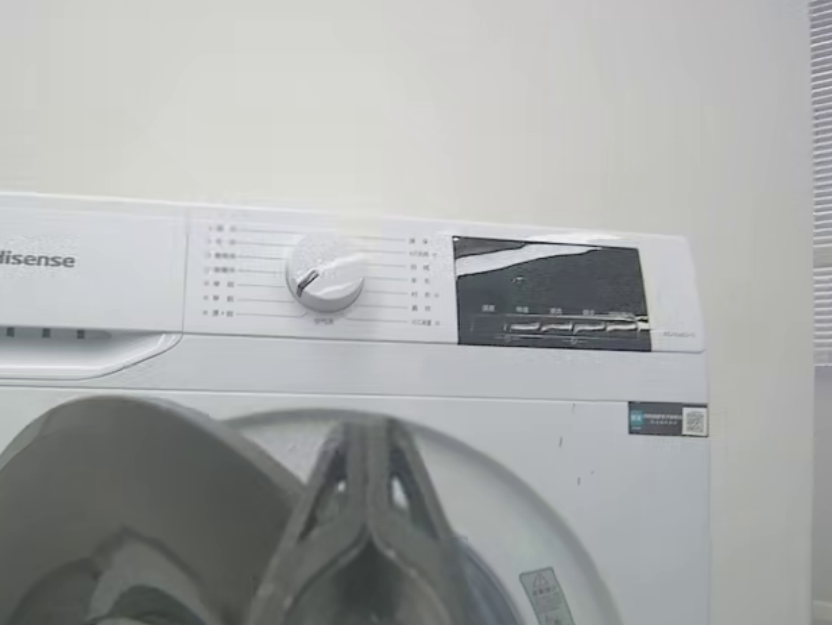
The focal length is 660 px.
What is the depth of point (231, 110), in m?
1.031
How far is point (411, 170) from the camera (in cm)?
110.0
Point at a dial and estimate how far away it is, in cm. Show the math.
Location: (324, 265)
Opposite edges: (285, 273), (364, 273)
Span in pixels = 364 − 285 = 79 px
True span ≈ 5.8 cm
Depth = focal length × true span / span in pixels = 660 × 5.8 / 79 = 48.5 cm
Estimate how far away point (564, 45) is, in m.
1.173
